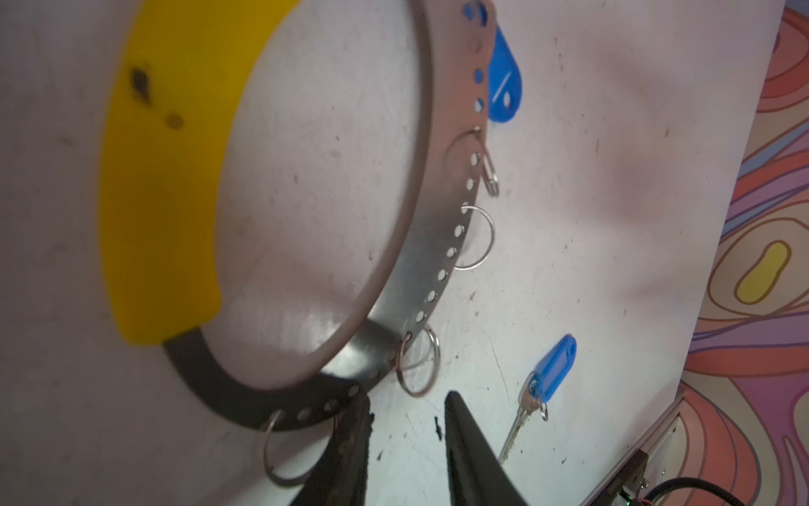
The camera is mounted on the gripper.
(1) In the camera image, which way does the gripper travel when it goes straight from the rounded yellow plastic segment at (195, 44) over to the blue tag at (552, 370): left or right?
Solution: right
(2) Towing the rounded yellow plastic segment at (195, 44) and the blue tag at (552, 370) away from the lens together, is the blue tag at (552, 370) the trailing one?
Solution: no
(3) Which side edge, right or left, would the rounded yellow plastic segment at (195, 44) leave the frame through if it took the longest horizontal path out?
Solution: right
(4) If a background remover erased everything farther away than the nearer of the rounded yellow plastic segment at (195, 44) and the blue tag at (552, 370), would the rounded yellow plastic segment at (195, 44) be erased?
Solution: no
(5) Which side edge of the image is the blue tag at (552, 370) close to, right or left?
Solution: right
